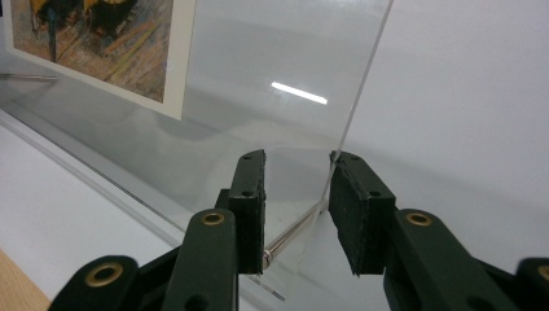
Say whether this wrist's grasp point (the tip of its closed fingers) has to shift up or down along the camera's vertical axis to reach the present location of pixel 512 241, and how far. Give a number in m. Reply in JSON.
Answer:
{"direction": "down", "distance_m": 0.038}

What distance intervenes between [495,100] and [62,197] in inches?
12.63

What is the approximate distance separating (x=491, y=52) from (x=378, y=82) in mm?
108

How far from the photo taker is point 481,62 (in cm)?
23.9

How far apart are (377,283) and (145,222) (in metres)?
0.14

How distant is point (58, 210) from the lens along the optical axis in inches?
7.38

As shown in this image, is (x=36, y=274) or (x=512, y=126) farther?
(x=512, y=126)

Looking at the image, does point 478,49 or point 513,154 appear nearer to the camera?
point 513,154

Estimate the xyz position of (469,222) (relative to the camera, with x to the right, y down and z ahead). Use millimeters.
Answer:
(107, 37, 153)

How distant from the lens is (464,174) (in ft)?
0.56

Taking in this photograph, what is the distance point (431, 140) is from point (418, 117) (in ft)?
0.08

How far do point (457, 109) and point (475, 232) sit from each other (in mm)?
99

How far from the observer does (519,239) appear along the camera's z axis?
0.14 m

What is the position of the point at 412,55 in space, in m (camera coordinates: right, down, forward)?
(0.127, -0.092, 0.256)

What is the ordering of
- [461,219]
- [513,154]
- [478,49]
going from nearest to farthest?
[461,219] → [513,154] → [478,49]

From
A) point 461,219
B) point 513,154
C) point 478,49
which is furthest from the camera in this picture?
point 478,49

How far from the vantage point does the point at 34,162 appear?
0.22 metres

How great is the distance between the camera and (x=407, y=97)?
22.1 centimetres

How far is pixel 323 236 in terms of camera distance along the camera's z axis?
0.505 ft

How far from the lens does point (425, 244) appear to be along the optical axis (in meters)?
0.06

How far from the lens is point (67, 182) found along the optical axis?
0.20 m

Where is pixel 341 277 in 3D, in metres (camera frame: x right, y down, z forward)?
(0.034, 0.062, 0.142)

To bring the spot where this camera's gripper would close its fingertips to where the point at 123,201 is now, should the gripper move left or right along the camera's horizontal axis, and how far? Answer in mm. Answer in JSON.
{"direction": "left", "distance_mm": 109}

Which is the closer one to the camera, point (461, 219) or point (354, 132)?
point (461, 219)

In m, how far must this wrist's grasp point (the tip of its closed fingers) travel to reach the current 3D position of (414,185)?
0.10

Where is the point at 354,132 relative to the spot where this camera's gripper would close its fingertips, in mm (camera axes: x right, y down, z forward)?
(49, -23, 91)

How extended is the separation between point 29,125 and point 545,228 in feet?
1.27
